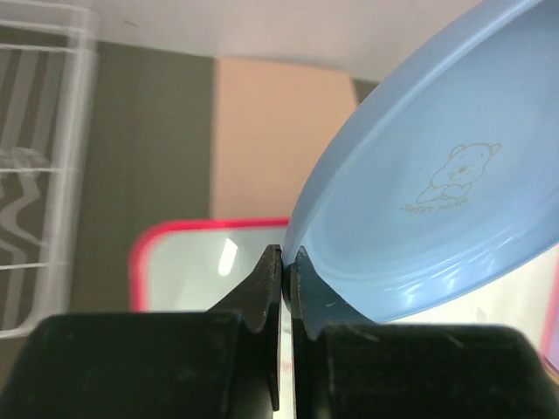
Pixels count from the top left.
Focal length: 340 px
### how far away is the surface at x=438, y=66 from the camera in this shot
Answer in a sentence.
The surface at x=438, y=66 appears at a camera distance of 8.2 cm.

### Okay, the surface at x=385, y=99 versus the surface at x=221, y=190: which one's closer to the camera? Answer in a sentence.
Of the surface at x=385, y=99 and the surface at x=221, y=190, the one in front from the camera's view is the surface at x=385, y=99.

### Of the surface at x=533, y=226 and the surface at x=514, y=96, which is a longer way from the camera? Answer in a sentence.
Ranking the surface at x=533, y=226 and the surface at x=514, y=96 by depth, the farther comes out as the surface at x=533, y=226.

### How far does the camera sit from the surface at x=23, y=199? Answer in a sentence.
The estimated depth of the surface at x=23, y=199 from the camera is 37.1 cm.

